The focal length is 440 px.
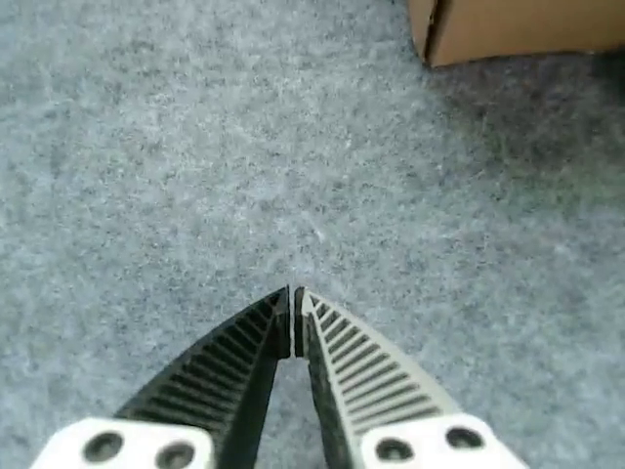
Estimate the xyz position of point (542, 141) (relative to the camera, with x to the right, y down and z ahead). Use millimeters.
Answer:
(72, -29, 138)

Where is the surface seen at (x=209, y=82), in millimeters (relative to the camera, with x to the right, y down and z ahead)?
(-35, -52, 153)

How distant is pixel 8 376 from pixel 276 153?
4.62 inches

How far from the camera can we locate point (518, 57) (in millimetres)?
142

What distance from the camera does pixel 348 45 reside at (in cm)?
14.9

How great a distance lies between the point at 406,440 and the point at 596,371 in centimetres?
8.8

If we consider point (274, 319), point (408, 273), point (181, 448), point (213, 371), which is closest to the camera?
point (181, 448)

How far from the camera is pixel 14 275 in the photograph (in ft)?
0.50

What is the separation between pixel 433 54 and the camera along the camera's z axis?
5.38 inches

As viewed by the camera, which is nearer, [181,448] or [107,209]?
[181,448]

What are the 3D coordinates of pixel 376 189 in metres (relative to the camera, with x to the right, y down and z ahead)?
(0.021, -0.014, 0.142)

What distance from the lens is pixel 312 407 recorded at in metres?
0.14

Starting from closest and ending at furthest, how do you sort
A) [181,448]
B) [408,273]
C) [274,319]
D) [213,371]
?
[181,448]
[213,371]
[274,319]
[408,273]

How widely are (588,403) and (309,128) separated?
0.12m

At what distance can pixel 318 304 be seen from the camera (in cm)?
11.7

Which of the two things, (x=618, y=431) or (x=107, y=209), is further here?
(x=107, y=209)

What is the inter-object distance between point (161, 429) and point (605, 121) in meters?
0.15

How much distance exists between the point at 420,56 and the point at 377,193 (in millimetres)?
47

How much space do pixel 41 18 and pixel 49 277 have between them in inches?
3.83

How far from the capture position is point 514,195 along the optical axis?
0.14m

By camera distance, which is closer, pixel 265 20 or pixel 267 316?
pixel 267 316

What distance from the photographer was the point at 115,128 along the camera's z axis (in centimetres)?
15.4

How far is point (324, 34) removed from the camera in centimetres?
15.1
